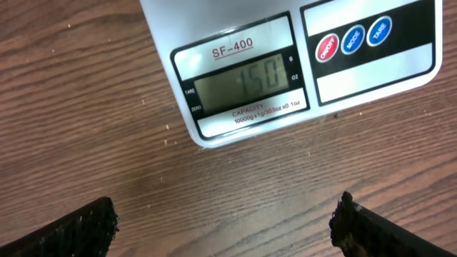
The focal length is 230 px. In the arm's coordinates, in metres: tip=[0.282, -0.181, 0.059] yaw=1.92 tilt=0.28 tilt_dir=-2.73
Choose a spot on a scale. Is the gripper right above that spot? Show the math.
Scale: pixel (273, 63)
Where the gripper would land: (230, 160)
Error right in the picture ≈ 0.023 m
Error up in the picture ≈ 0.064 m
Picture right, in the arm's axes = (cos(yaw), sin(yaw)) = (cos(1.92), sin(1.92)) = (-0.342, 0.940)
Picture up, in the arm's axes = (-sin(yaw), cos(yaw)) = (-0.940, -0.342)
Move = error right × picture right + error up × picture up = 0.023 × (-0.342, 0.940) + 0.064 × (-0.940, -0.342) = (-0.068, 0.000) m
New position = tip + move = (0.282, -0.181) + (-0.068, 0.000) = (0.214, -0.181) m
Length of the move = √((-0.068)² + 0.000²) = 0.068 m
Lined up (within 0.02 m)? 0.068 ≥ 0.02, so no
